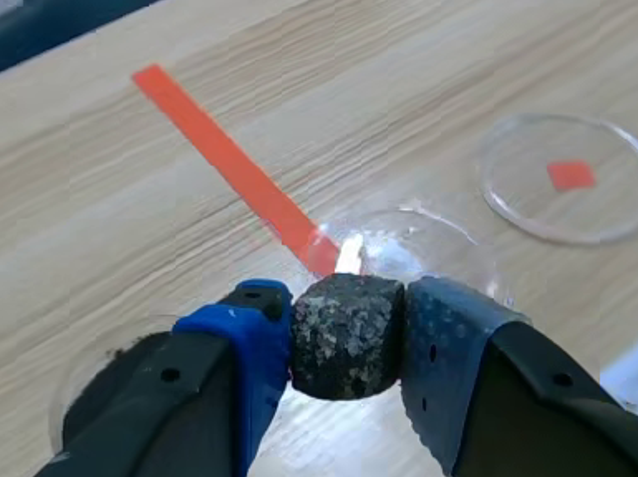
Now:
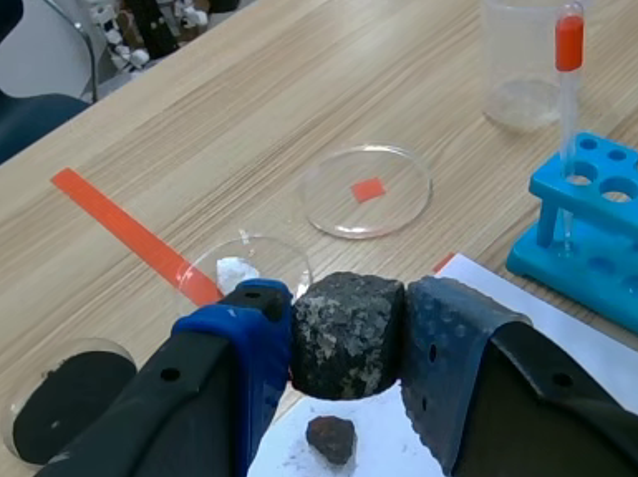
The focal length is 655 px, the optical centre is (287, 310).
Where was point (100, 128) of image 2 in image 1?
[201, 18]
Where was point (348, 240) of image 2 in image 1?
[544, 242]
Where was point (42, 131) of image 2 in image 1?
[90, 8]
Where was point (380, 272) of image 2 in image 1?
[591, 297]
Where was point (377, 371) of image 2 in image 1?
moved
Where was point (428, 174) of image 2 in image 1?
out of view
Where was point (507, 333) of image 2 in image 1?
on the gripper
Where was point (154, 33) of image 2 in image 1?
out of view
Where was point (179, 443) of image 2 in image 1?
on the gripper
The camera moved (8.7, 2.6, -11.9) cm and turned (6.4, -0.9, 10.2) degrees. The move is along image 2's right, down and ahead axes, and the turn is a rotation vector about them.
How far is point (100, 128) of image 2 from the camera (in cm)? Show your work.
In image 1: (201, 18)
Lens distortion: small
Without the rotation = (201, 18) rotated by (-6.4, 0.9, -10.2) degrees = (173, 120)
Parallax in x = 173 − 100 = 73 px
Pixels from centre = 173 − 287 = -114 px
Depth = (focal length × move right − pixels from centre × move ahead) / parallax = (655 × 8.7 − (-114) × (-11.9)) / 73 = (5698.5 − 1356.6) / 73 = 4341.9 / 73 = 59.5 cm
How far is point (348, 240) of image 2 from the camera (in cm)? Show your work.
In image 1: (544, 242)
Lens distortion: small
Without the rotation = (544, 242) rotated by (-6.4, 0.9, -10.2) degrees = (544, 270)
Parallax in x = 544 − 348 = 196 px
Pixels from centre = 544 − 287 = 257 px
Depth = (focal length × move right − pixels from centre × move ahead) / parallax = (655 × 8.7 − 257 × (-11.9)) / 196 = (5698.5 − (-3058.3)) / 196 = 8756.8 / 196 = 44.7 cm
